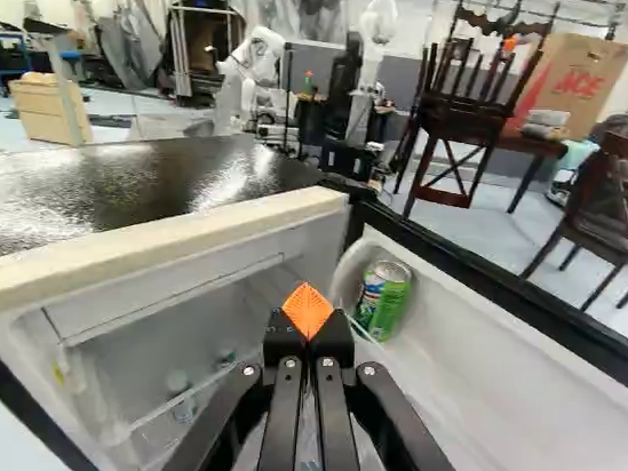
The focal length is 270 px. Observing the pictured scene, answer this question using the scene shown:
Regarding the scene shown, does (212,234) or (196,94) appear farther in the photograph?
(196,94)

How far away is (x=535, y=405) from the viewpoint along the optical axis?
29.5cm

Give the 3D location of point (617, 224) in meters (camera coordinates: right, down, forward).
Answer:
(1.511, -0.055, 1.341)

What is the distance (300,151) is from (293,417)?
281.2cm

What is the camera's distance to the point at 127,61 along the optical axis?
5.243 m

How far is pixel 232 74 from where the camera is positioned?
2132 mm

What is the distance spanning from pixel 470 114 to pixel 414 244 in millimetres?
1753

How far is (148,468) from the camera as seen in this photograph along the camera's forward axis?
467 millimetres

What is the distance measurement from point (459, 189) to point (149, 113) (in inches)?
166.37

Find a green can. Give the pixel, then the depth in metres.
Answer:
[391,310], 0.369 metres

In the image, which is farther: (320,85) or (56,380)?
(320,85)

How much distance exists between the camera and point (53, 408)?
0.259 meters

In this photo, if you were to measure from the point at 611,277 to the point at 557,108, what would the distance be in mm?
1197

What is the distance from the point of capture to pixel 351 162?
1704mm

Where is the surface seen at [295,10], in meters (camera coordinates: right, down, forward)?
(-0.207, -2.512, 3.193)

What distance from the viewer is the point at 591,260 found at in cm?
204.1

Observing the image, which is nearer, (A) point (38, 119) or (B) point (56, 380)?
(B) point (56, 380)

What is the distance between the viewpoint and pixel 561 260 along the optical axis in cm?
199.1
